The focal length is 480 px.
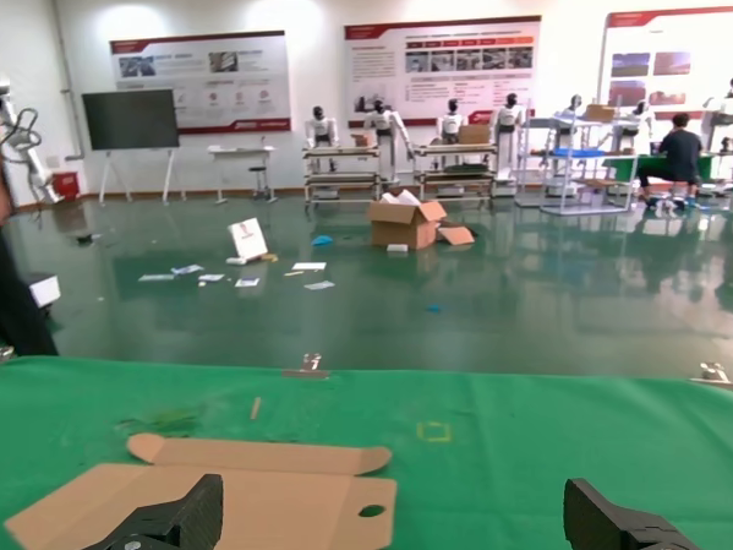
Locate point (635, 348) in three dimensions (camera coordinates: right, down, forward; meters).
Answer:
(1.459, 0.398, 2.579)

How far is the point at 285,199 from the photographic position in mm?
6368

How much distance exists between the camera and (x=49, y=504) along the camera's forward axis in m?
0.427

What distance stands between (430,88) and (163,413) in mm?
5727

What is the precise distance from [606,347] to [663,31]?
459.4 cm

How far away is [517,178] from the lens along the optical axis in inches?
227.48

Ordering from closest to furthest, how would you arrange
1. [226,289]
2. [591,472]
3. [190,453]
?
[591,472] → [190,453] → [226,289]

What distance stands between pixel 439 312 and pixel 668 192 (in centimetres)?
411.7

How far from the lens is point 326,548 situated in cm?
36.4

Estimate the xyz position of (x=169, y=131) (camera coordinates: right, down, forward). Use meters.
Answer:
(-2.389, -1.737, 5.805)

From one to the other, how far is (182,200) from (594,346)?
5.613 meters

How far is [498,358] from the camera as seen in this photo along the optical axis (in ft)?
8.104

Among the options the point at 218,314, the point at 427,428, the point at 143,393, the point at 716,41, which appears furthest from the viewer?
the point at 716,41

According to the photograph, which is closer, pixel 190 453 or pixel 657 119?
pixel 190 453

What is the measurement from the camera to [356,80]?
5756mm

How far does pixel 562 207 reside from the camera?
538.3 centimetres

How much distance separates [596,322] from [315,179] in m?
3.773

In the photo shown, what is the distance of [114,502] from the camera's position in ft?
1.470

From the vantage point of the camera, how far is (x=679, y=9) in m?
5.271

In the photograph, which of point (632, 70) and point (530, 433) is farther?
point (632, 70)

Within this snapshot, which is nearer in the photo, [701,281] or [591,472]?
[591,472]

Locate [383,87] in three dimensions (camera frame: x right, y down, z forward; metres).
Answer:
(0.204, -2.239, 5.761)

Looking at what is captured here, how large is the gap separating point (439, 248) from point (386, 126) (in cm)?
200.1
